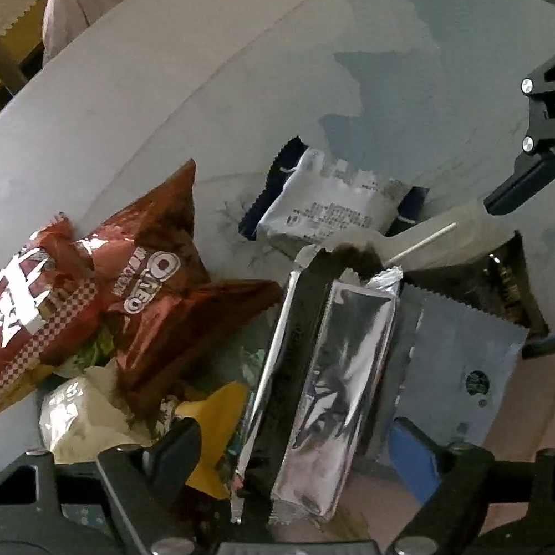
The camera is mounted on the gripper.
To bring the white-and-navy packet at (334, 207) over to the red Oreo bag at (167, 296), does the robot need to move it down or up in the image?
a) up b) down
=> b) down
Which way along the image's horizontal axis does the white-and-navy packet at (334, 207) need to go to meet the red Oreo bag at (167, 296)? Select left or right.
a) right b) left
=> b) left
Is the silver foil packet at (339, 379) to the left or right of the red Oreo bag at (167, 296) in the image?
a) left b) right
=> b) right
